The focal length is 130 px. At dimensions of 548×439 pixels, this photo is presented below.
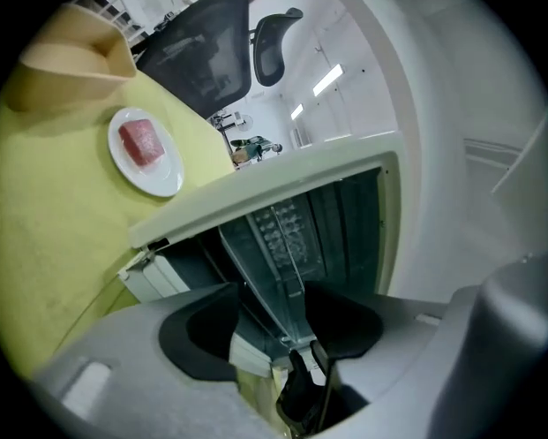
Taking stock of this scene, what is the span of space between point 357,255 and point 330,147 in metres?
0.170

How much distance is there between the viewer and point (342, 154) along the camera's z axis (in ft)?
0.249

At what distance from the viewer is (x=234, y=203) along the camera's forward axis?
3.17 inches

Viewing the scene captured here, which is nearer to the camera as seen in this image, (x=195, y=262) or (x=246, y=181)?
(x=246, y=181)

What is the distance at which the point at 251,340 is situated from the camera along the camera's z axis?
7.26 inches

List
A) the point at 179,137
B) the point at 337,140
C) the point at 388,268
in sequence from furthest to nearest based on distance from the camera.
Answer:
the point at 179,137, the point at 388,268, the point at 337,140

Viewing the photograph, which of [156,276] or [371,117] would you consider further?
[371,117]

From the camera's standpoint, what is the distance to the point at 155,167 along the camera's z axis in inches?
5.96

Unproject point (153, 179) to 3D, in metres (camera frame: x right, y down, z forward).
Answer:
(-0.166, -0.055, 0.144)

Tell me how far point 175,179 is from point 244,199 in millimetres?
196

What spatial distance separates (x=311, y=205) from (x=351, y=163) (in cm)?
21.8

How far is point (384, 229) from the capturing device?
0.365 feet

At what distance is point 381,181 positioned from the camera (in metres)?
0.096

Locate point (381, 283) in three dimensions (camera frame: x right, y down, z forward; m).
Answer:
(0.141, 0.085, 0.136)

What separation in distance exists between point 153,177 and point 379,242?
0.971ft

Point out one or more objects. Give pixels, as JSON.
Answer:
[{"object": "wire rack", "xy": [284, 236]}, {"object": "baking tray", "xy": [263, 278]}]

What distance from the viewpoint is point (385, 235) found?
0.113 m

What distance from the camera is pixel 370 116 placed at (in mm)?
1922
